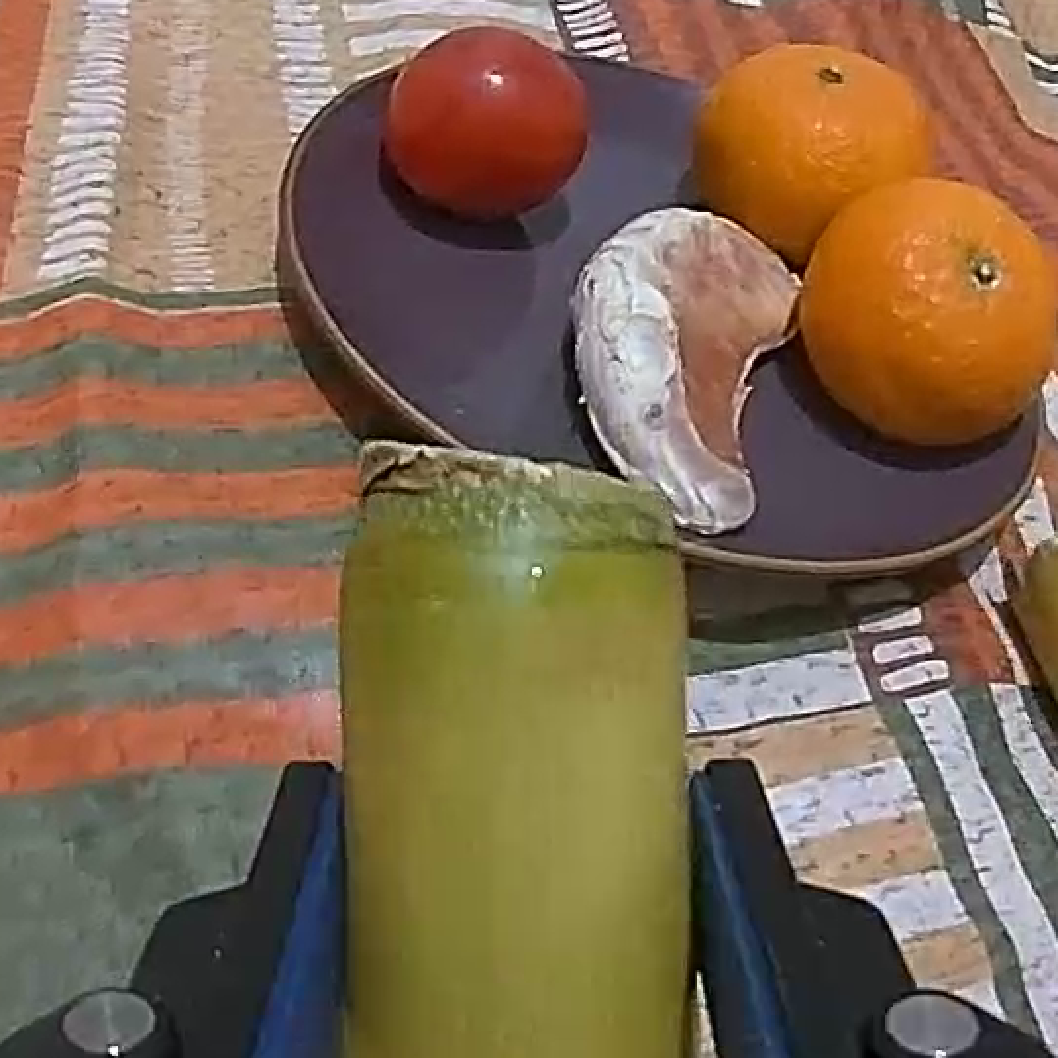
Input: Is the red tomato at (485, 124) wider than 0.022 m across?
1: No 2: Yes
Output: 2: Yes
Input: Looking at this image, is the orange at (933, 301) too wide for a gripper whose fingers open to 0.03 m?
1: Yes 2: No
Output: 1: Yes
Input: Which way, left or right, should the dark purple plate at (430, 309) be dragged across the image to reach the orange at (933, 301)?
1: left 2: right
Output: 2: right
